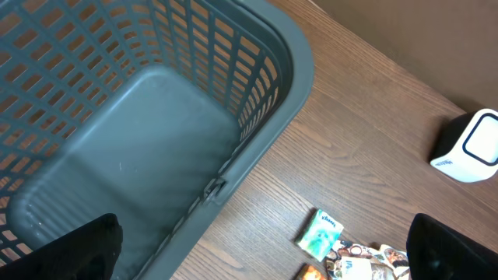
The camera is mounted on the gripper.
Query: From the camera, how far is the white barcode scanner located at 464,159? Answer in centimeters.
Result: The white barcode scanner located at 464,159 sits about 46.1 cm away.
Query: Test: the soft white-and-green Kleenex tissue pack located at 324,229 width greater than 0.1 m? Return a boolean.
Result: False
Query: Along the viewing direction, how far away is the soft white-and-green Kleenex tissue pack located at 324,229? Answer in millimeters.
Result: I'd say 448 mm.
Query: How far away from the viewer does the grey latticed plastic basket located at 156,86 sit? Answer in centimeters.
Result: Roughly 46.6 cm from the viewpoint.
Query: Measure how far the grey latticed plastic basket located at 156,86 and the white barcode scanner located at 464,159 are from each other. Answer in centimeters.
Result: They're about 58.3 cm apart.
